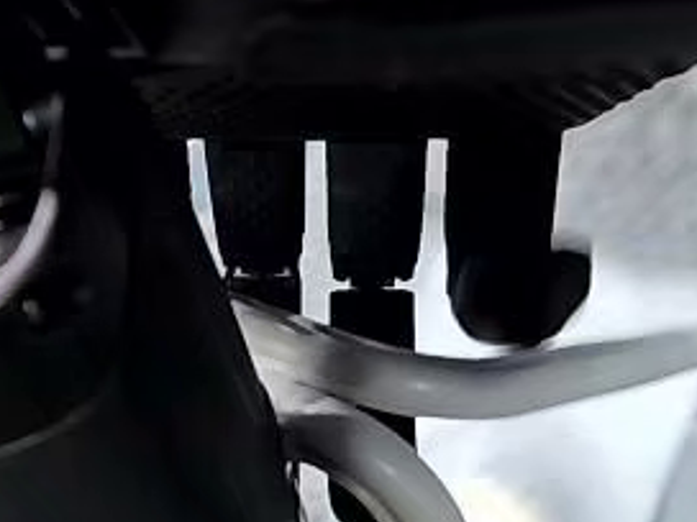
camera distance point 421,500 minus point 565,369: -22 millimeters
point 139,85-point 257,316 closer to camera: Point 139,85
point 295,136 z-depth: 86 millimeters
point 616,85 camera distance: 75 millimeters
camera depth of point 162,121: 72 millimeters
